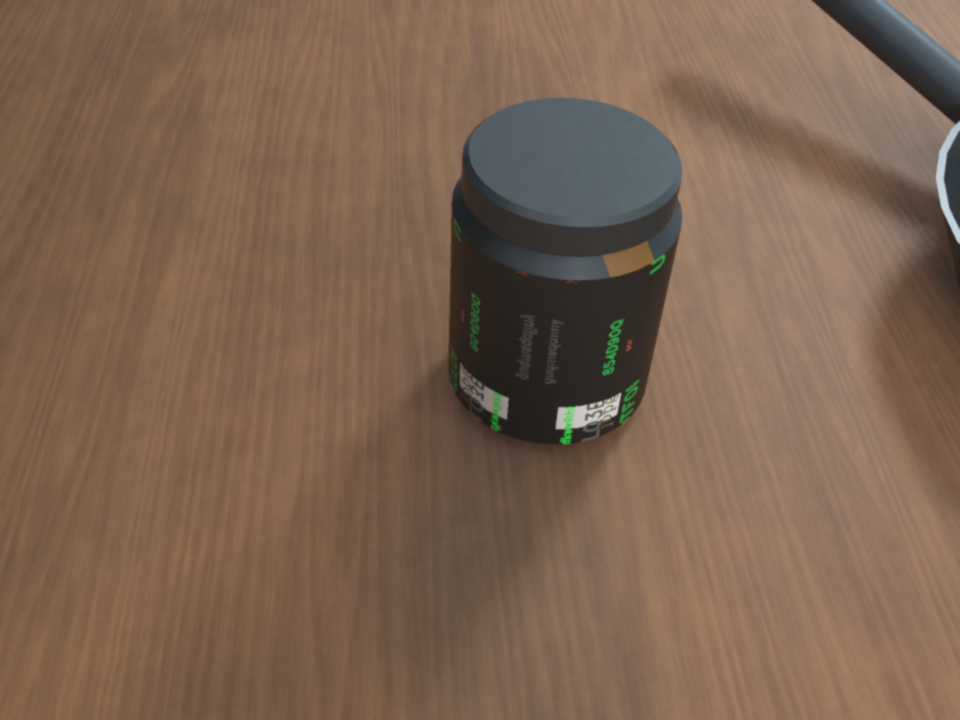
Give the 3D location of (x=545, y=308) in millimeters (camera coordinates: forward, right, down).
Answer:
(326, 21, -16)

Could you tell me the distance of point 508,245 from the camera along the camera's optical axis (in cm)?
32.0

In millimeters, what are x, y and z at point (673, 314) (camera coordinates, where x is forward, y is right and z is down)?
(431, 80, -19)

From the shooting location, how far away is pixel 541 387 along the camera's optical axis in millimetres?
351

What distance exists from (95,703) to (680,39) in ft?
1.533

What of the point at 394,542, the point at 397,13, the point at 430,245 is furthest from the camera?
the point at 397,13

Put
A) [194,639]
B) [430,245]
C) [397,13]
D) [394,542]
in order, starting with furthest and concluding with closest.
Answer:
[397,13] → [430,245] → [394,542] → [194,639]

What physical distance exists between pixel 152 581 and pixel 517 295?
0.148 metres

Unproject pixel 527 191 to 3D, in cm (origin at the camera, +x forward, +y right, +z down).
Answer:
(31.4, 1.4, -5.1)

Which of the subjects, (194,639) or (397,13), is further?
(397,13)

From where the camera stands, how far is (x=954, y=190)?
448 millimetres

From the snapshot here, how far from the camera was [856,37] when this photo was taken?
0.519 metres

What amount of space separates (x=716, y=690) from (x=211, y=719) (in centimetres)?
15.0

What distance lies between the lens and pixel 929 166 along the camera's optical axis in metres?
0.514

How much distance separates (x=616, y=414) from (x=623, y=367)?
0.025 m

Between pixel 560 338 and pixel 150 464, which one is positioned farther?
pixel 150 464

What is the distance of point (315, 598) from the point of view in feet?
1.085

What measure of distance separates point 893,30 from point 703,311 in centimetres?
18.8

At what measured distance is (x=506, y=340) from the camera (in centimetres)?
34.2

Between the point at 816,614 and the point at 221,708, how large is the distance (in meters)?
0.187

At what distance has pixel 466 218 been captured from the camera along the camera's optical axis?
0.331 metres

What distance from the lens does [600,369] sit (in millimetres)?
347
